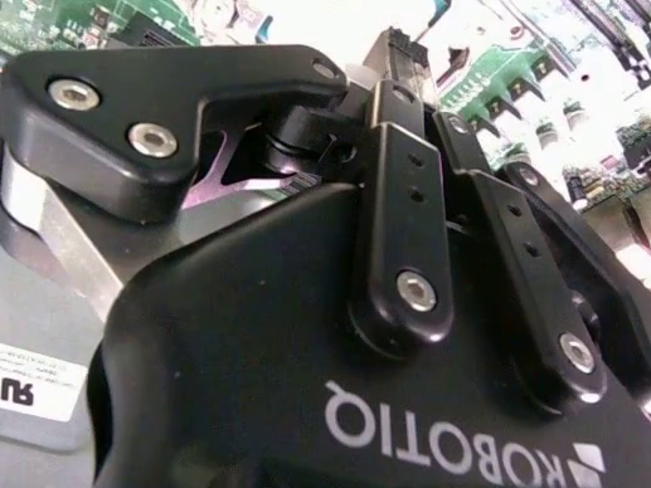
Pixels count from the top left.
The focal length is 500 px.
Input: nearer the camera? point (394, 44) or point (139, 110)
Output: Point (139, 110)
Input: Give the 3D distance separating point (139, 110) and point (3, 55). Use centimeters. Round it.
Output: About 11 centimeters
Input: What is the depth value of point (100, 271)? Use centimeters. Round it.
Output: About 8 centimeters
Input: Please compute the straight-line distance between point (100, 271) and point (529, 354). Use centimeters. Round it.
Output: About 7 centimeters
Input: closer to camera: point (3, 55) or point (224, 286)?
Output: Point (224, 286)
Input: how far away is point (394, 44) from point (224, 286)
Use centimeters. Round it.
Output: About 12 centimeters
